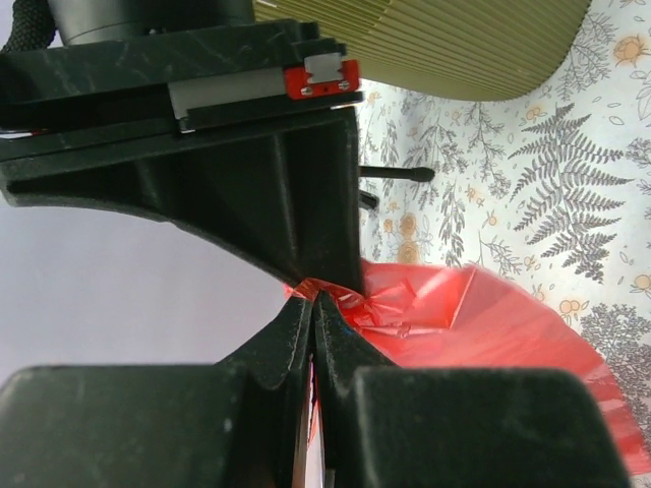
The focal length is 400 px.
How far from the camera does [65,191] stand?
109 millimetres

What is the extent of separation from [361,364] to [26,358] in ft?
1.80

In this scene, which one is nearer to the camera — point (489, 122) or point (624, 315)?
point (624, 315)

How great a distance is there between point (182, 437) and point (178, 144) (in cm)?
9.1

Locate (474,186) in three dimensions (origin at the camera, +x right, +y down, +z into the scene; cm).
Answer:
(16.9, -6.6, 42.9)

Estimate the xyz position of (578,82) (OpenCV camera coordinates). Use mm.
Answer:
(226, -143, 342)

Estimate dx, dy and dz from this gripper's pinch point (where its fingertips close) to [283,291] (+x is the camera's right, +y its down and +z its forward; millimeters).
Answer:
(-53, 52, 492)

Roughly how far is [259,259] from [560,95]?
35.1 centimetres

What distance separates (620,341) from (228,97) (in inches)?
13.60

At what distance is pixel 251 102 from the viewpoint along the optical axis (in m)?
0.10

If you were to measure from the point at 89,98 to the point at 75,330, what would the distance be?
0.50m

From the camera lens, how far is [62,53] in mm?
86

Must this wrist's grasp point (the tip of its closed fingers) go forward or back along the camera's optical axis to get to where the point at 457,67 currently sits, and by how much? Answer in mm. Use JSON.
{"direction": "forward", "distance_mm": 185}

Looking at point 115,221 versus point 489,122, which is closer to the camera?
point 489,122

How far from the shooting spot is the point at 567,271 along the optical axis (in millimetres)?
341

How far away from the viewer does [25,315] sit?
480 millimetres

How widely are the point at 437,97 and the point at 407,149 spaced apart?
74mm

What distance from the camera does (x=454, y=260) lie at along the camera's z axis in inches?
17.57

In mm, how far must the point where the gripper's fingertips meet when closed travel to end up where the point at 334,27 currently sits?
206

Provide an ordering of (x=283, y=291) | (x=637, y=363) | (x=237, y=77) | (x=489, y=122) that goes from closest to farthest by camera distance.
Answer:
1. (x=237, y=77)
2. (x=637, y=363)
3. (x=489, y=122)
4. (x=283, y=291)

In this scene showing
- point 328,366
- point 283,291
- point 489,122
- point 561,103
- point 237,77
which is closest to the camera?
point 328,366

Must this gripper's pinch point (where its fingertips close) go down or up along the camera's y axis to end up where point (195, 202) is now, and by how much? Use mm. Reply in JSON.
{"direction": "up", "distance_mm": 32}

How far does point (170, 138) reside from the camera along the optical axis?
4.17 inches

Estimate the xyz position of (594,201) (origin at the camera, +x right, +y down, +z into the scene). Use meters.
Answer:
(0.229, -0.038, 0.326)

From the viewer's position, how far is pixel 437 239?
469 mm

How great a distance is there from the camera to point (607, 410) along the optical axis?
1.004ft

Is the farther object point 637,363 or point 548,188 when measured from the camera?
point 548,188
